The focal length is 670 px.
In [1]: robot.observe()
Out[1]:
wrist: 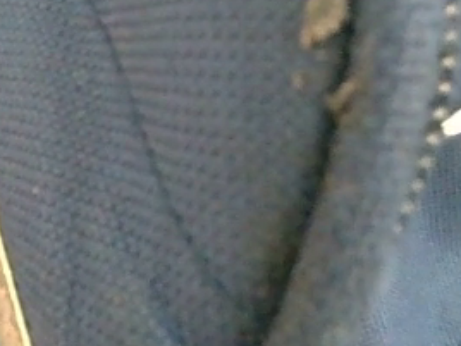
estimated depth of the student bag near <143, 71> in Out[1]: 0.064 m
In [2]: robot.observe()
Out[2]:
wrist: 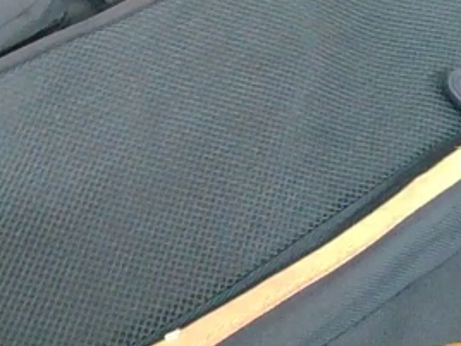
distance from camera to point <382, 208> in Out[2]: 0.222 m
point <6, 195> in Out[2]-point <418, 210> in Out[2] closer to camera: Point <6, 195> in Out[2]
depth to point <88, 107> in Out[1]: 0.068 m
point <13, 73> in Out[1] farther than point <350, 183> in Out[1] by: 0.022 m
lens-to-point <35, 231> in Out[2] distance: 0.191 m
